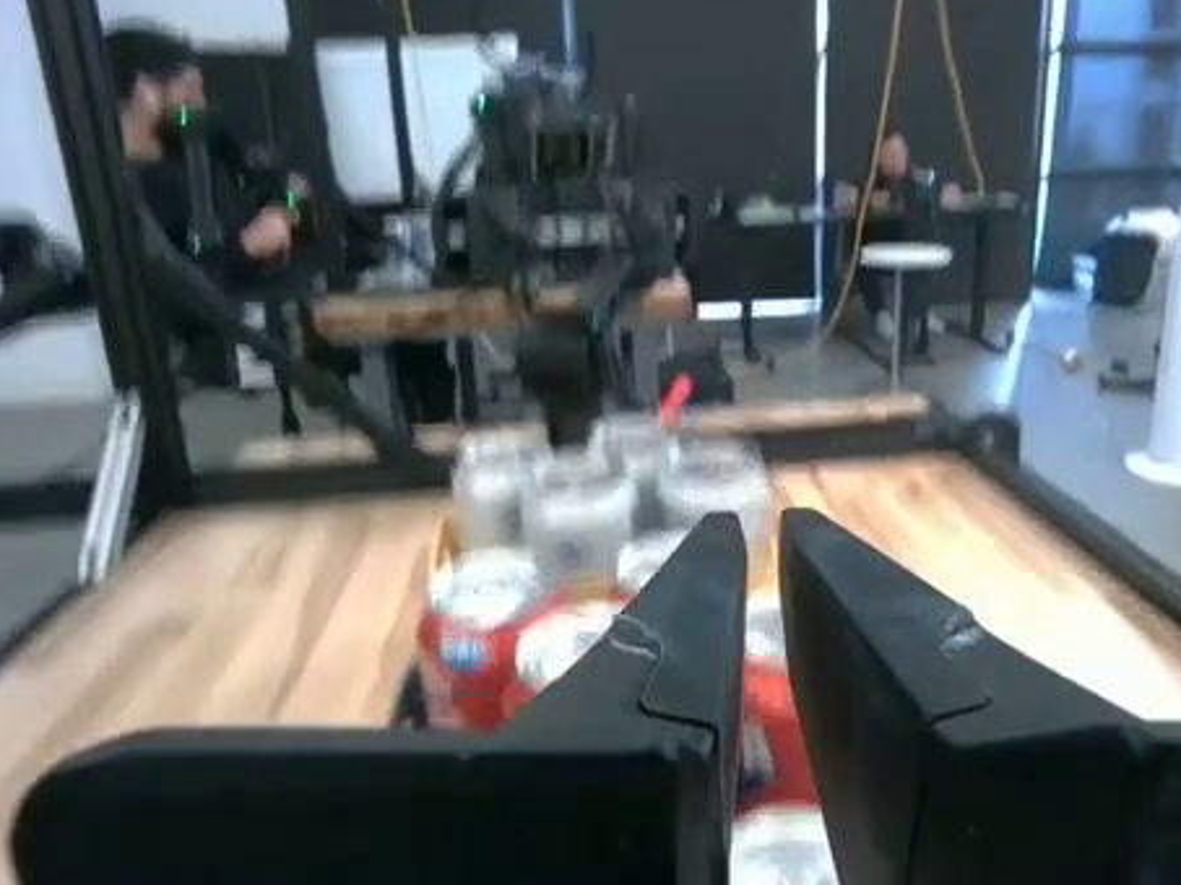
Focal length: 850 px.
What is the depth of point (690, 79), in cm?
399.7
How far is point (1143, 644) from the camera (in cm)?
52.9
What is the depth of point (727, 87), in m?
4.026
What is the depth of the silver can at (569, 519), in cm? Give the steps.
Physical size ≈ 6.0 cm
Edges: (524, 515), (633, 525)
Size in pixels = √((633 - 524)² + (525 - 515)²) = 109 px
Depth = focal length × physical size / size in pixels = 850 × 6.0 / 109 = 46.8 cm
